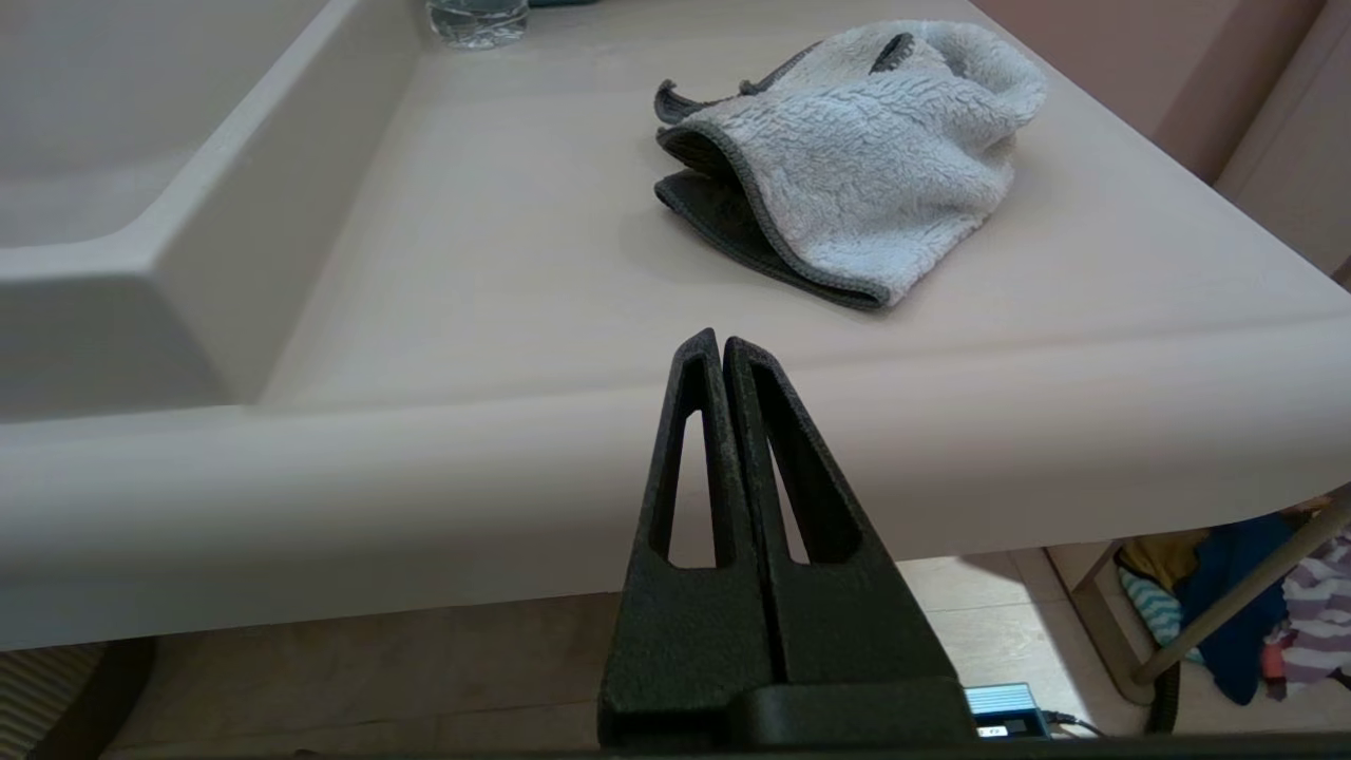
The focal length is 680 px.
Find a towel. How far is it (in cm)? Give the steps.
Pixel: (877, 159)
Edges: (730, 96), (1001, 201)
Apparent span = √((1001 − 730)² + (201 − 96)²) = 291 px
True span ≈ 11.0 cm
Distance from the camera = focal length × true span / apparent span = 680 × 11.0 / 291 = 25.7 cm
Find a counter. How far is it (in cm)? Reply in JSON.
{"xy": [506, 231], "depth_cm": 28.8}
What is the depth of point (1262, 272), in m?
0.244
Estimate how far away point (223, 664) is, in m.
0.945
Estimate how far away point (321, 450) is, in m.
0.205
